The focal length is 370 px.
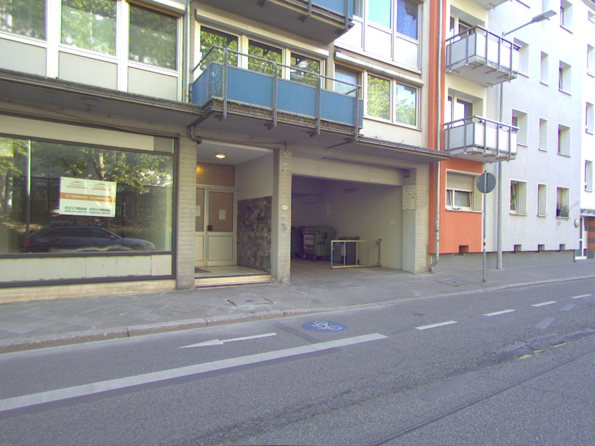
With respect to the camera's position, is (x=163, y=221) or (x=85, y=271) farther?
(x=163, y=221)

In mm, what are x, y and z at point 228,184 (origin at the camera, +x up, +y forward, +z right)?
(1167, 11312, -2168)

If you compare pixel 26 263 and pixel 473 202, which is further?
pixel 473 202

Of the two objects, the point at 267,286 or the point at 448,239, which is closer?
the point at 267,286

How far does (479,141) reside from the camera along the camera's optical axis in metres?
12.2

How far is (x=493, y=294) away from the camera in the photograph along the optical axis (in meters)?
9.20

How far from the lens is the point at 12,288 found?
21.0ft

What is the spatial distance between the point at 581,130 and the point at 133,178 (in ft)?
68.7

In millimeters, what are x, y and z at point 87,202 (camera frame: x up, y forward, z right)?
(403, 7152, -4230)

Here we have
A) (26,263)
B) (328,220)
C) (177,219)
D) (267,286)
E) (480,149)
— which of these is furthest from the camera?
(328,220)

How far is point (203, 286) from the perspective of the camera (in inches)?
325

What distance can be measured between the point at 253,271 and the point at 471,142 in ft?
26.1

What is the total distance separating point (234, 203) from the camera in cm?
1142

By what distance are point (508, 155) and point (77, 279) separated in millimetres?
13643

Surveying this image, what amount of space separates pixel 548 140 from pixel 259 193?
14.3 metres

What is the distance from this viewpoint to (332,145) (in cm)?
1020

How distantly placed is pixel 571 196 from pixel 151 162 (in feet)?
62.2

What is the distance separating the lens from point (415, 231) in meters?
12.4

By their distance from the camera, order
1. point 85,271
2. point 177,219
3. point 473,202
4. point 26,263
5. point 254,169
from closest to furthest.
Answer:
point 26,263, point 85,271, point 177,219, point 254,169, point 473,202

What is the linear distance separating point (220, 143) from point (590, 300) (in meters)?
9.15

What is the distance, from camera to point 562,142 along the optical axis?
18021mm

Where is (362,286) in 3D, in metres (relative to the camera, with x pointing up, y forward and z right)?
(-1.54, 9.26, 1.60)

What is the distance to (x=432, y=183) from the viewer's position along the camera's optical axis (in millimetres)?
12573
